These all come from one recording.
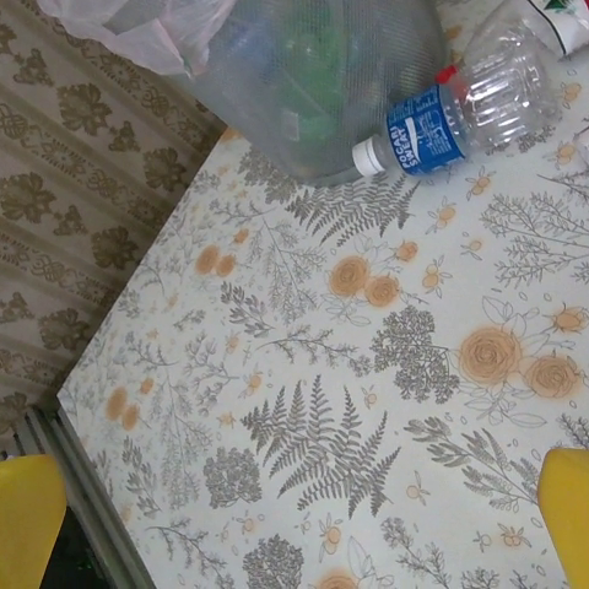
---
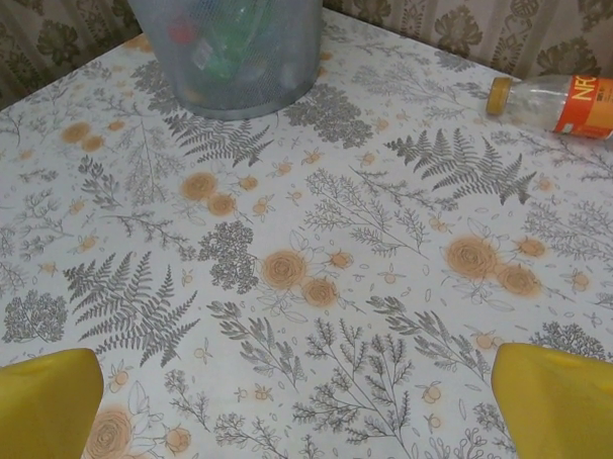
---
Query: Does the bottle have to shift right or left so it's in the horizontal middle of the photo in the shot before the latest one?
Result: left
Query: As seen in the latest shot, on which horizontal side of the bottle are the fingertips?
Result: left
